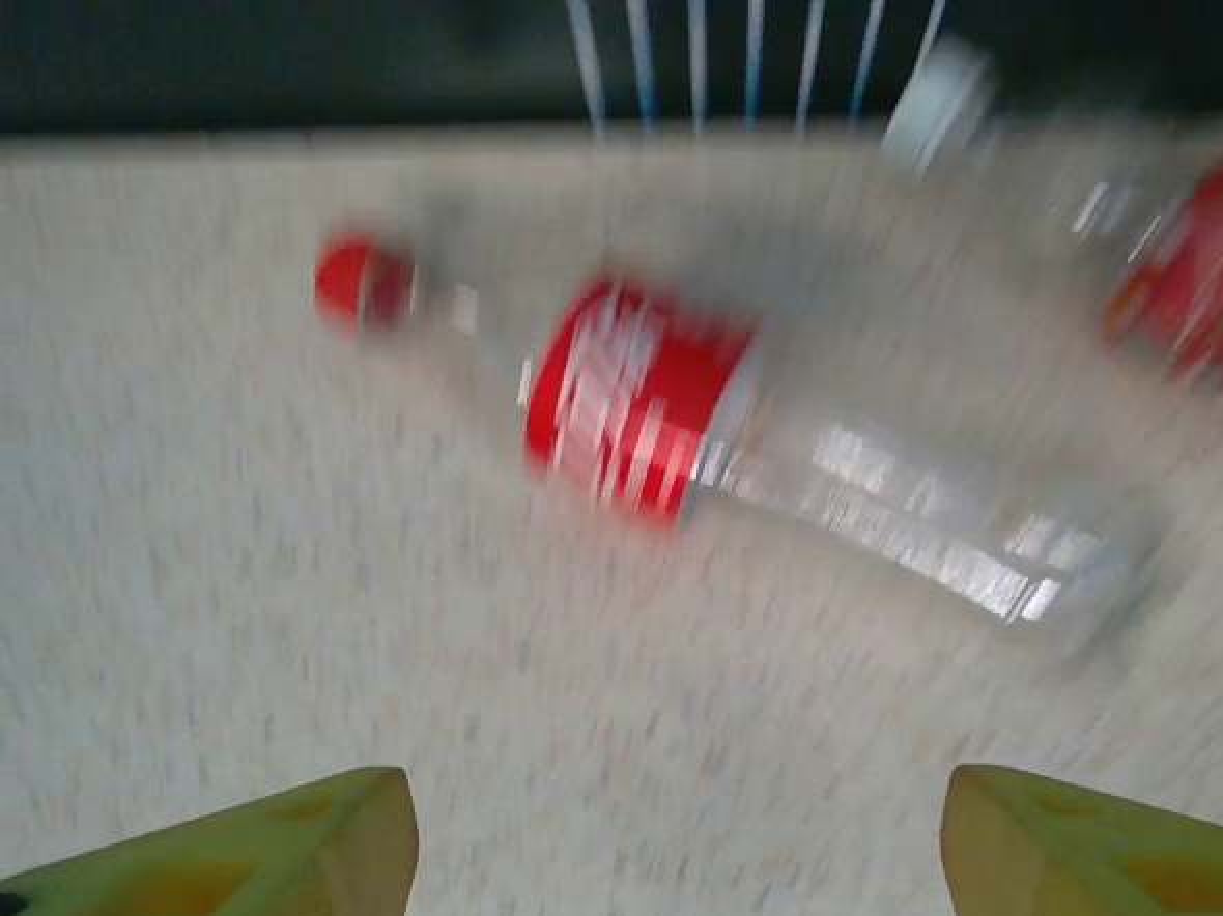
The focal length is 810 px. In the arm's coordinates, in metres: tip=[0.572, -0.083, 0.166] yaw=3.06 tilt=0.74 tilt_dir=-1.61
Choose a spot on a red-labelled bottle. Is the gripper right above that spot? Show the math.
Red-labelled bottle: at (685, 427)
Going straight down, the gripper lands at: (697, 766)
Offset right in the image ~ -0.001 m
Offset up in the image ~ 0.078 m
Image right, in the arm's axes = (cos(yaw), sin(yaw)) = (cos(3.06), sin(3.06)) = (-0.997, 0.082)
Image up, in the arm's axes = (-sin(yaw), cos(yaw)) = (-0.082, -0.997)
Move = offset right * image right + offset up * image up = -0.001 * (-0.997, 0.082) + 0.078 * (-0.082, -0.997) = (-0.005, -0.078) m
Target = tip + move = (0.572, -0.083) + (-0.005, -0.078) = (0.567, -0.161) m
Distance to move = sqrt((-0.005)**2 + (-0.078)**2) = 0.078 m
Lined up (within 0.02 m)? 0.078 >= 0.02, so no
